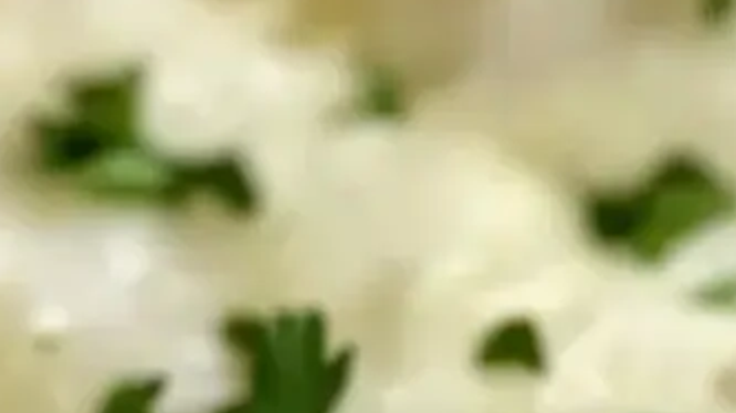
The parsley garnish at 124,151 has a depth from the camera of 40 centimeters.
